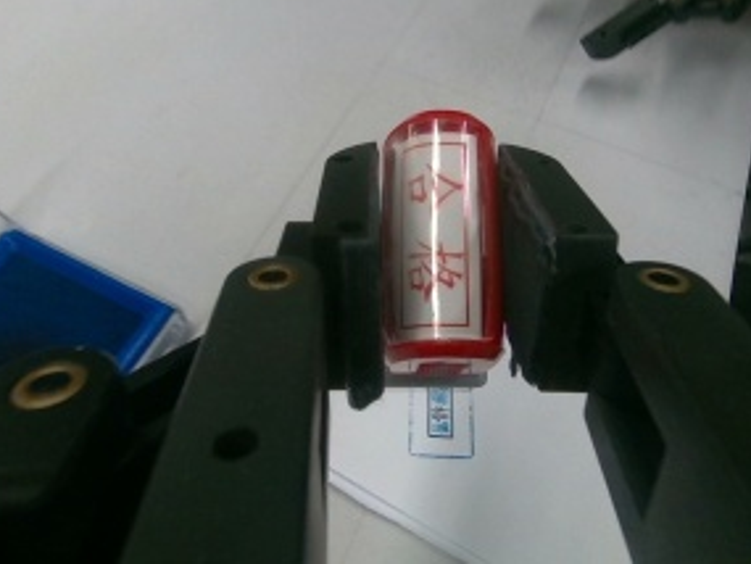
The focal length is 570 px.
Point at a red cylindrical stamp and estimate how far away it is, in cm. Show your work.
Pixel: (441, 262)
Edges: (435, 111), (444, 375)
Span in pixels = sqrt((444 - 435)**2 + (375 - 111)**2) = 264 px
Real span ~ 4.9 cm
Distance = focal length * real span / span in pixels = 570 * 4.9 / 264 = 10.6 cm
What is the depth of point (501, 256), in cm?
10.3
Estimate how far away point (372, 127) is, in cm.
29.3
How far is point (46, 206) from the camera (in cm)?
26.2
